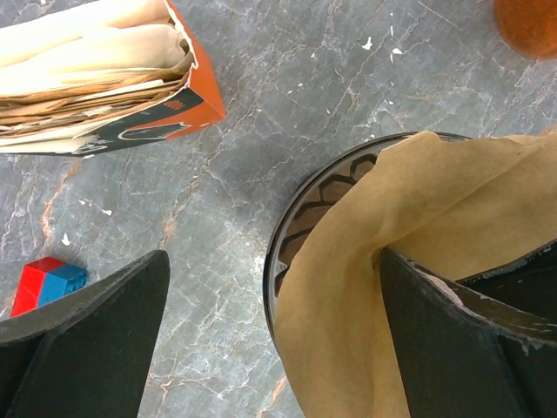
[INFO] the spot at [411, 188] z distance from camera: 11.6 cm.
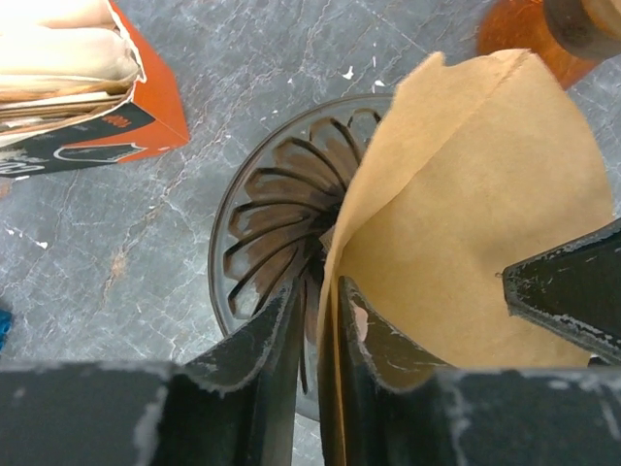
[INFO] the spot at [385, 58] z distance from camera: 33.0 cm.
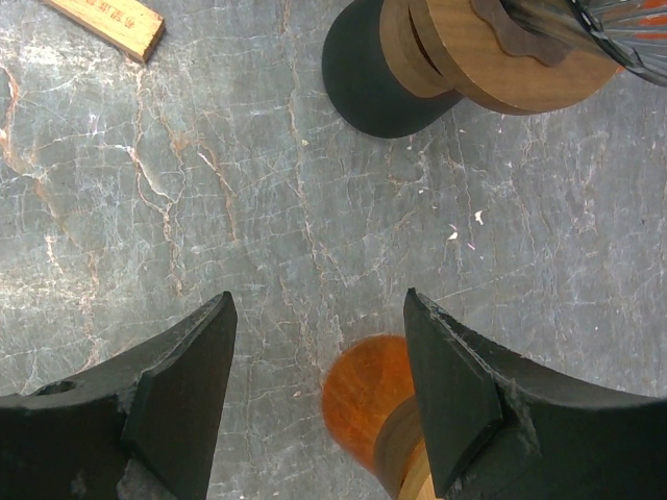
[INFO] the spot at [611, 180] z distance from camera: 37.2 cm.
